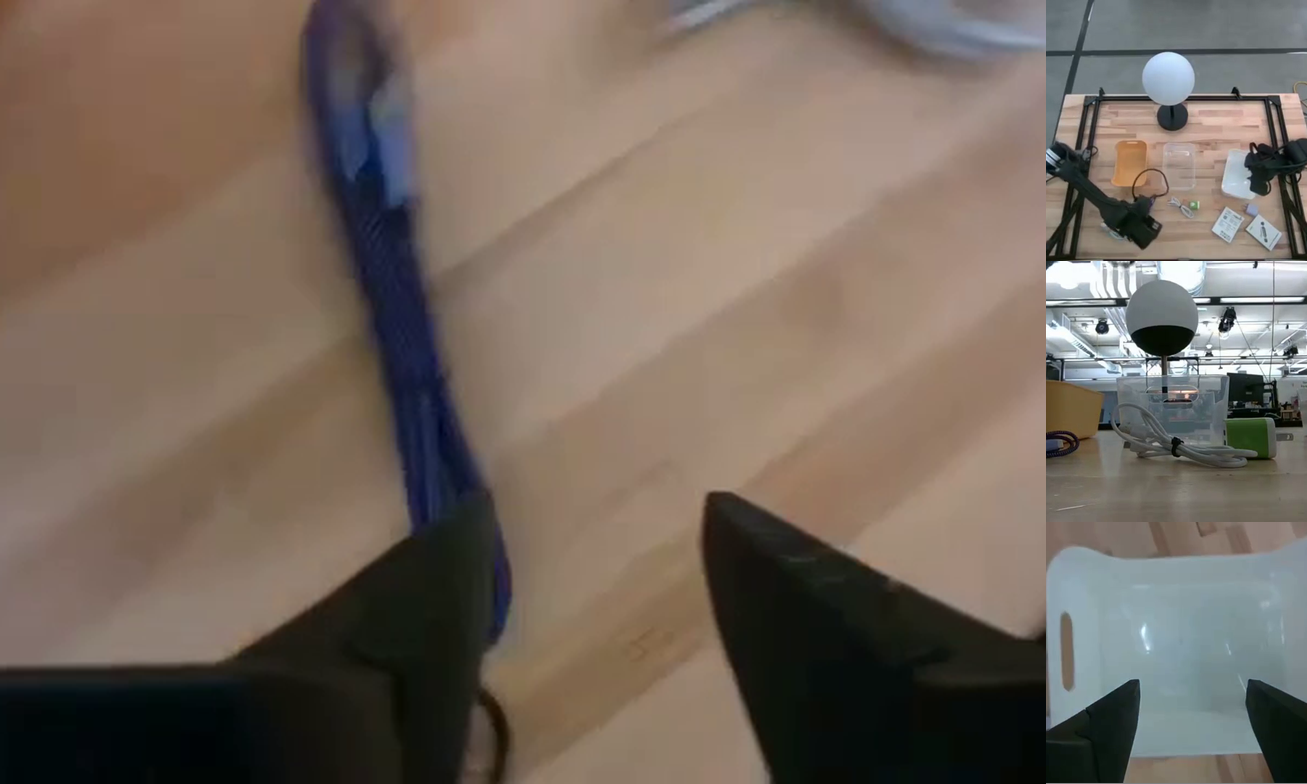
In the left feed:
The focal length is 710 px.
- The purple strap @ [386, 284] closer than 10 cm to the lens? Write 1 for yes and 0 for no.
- 0
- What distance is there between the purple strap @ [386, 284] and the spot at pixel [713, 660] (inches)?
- approximately 5.5 in
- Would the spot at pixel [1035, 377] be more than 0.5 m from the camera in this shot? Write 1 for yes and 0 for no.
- 0
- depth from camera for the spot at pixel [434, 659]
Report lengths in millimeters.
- approximately 68 mm
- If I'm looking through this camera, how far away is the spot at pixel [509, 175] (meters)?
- approximately 0.173 m
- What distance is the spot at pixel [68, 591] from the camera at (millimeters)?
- approximately 172 mm
